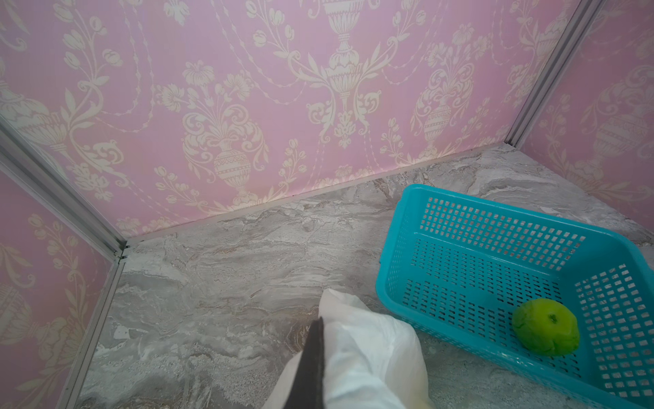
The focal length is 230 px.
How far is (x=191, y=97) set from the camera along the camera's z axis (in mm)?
439

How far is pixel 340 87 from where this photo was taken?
20.25 inches

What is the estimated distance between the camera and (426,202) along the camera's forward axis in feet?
1.621

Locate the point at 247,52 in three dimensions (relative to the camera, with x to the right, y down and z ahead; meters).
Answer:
(-0.142, -0.256, 0.422)

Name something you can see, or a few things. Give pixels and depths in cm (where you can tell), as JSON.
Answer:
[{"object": "grey marble tabletop", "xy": [247, 254], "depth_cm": 51.4}, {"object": "white plastic bag", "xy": [367, 349]}]

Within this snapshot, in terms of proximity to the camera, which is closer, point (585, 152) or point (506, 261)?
point (506, 261)

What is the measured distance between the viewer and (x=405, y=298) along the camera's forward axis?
432 mm

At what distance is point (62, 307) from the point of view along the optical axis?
43.1cm

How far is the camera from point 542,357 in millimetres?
356

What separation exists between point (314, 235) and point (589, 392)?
17.52 inches

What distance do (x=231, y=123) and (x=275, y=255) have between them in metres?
0.284

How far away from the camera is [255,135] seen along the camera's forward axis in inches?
20.63

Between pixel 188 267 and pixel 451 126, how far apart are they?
781 millimetres

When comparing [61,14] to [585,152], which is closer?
[61,14]

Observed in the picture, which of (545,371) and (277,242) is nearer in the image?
(545,371)

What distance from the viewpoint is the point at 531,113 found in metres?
0.714

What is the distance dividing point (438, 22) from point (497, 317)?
0.555 metres

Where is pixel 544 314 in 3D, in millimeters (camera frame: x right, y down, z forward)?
(329, 159, 343)
